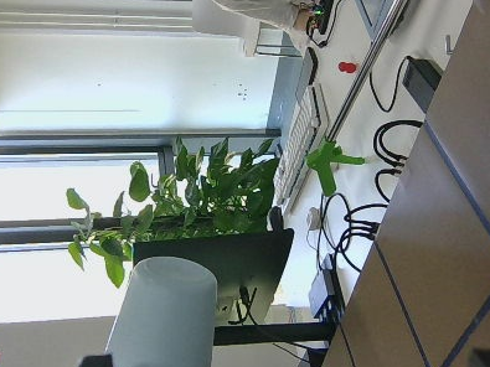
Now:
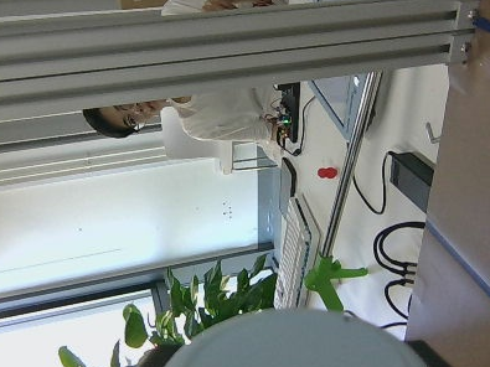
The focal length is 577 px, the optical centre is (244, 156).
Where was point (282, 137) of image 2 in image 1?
[311, 26]
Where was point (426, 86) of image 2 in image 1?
[453, 1]
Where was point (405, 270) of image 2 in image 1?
[396, 162]
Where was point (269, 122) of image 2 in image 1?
[302, 10]
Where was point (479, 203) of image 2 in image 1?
[471, 111]
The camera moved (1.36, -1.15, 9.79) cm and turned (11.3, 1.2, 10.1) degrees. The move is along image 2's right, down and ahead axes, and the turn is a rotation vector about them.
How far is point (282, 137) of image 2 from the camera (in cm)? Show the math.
Same point in image 1: (311, 26)
Lens distortion: small
Without the rotation = (311, 26) rotated by (-11.3, -1.2, -10.1) degrees = (284, 133)
Disparity in y = 133 - 137 = -4 px, too small to triangulate
Depth by eye ≈ 136.6 cm
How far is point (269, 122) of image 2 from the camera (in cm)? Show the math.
Same point in image 1: (302, 10)
Lens distortion: small
Without the rotation = (302, 10) rotated by (-11.3, -1.2, -10.1) degrees = (272, 120)
Disparity in x = 272 - 269 = 3 px, too small to triangulate
Depth by eye ≈ 158.7 cm
